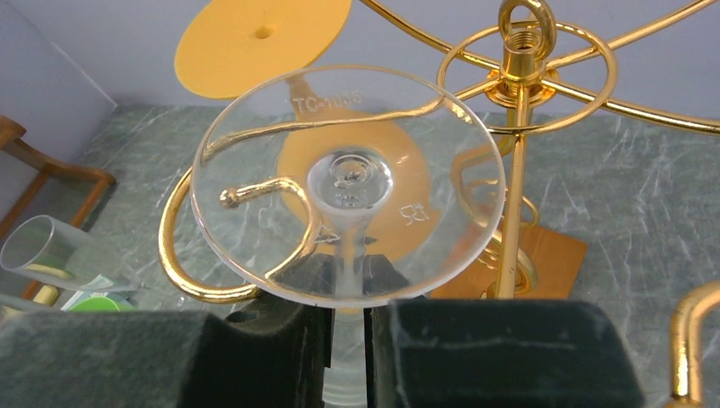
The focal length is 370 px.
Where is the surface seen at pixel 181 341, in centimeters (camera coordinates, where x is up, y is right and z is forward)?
(-1.2, -1.6, 3.2)

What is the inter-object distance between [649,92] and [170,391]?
551 mm

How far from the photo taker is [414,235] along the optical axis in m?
0.093

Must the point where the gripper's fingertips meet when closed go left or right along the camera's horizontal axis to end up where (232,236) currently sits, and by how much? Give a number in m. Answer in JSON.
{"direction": "left", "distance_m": 0.028}

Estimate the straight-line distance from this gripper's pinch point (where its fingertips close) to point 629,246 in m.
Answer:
0.371

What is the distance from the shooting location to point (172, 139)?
2.249 feet

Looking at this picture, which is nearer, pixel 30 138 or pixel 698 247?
pixel 698 247

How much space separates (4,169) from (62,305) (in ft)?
0.996

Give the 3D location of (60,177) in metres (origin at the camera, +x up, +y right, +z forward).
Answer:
(0.047, -0.578, 0.688)

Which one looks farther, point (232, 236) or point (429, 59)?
point (429, 59)

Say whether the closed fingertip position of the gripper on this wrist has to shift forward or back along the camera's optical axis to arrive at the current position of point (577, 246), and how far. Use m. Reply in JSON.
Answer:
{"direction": "forward", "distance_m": 0.232}

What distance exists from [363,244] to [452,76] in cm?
45.6

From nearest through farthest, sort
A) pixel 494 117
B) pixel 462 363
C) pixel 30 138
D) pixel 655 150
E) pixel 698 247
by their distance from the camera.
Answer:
pixel 462 363, pixel 698 247, pixel 655 150, pixel 494 117, pixel 30 138

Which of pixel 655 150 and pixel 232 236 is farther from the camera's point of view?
pixel 655 150

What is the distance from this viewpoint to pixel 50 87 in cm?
70.8

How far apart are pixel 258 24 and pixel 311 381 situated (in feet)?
0.436

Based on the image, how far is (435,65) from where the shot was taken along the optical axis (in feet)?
1.596

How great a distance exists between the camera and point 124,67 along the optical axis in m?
0.697

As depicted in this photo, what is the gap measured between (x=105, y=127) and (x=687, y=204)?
983 mm

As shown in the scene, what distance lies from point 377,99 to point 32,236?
39.3 centimetres

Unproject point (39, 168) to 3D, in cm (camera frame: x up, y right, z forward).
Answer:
(6.2, -60.7, 67.6)

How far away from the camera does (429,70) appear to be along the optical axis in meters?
0.498

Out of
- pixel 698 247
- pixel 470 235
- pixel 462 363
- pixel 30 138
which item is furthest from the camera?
pixel 30 138

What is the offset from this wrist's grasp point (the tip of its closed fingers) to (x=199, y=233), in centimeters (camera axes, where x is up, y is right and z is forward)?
(-2.8, -24.7, 40.4)

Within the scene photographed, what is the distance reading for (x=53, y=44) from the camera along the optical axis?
70.0 cm

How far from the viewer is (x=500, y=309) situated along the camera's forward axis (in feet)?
0.111

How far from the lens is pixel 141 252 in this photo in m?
0.566
